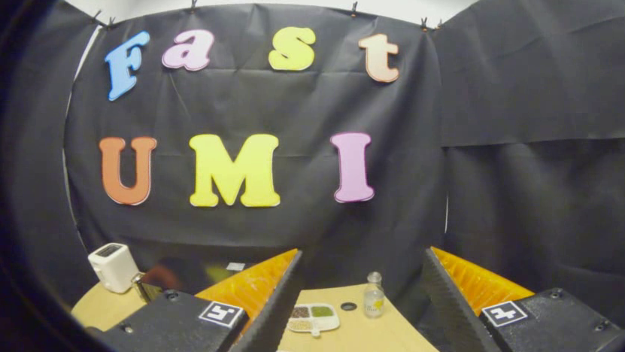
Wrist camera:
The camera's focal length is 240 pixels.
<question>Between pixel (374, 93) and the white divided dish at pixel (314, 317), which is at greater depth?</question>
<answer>Pixel (374, 93), I'd say.</answer>
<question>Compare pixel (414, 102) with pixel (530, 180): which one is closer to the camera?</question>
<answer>Pixel (530, 180) is in front.</answer>
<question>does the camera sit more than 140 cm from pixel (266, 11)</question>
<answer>No.</answer>
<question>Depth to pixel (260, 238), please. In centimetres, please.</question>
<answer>I'd estimate 90.4 cm.</answer>
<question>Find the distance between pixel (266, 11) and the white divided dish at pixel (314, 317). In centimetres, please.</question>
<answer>My estimate is 138.2 cm.</answer>
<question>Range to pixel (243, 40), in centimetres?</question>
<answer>85.0 cm.</answer>
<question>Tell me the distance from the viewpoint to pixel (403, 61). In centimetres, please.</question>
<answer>Roughly 93.1 cm from the viewpoint.</answer>
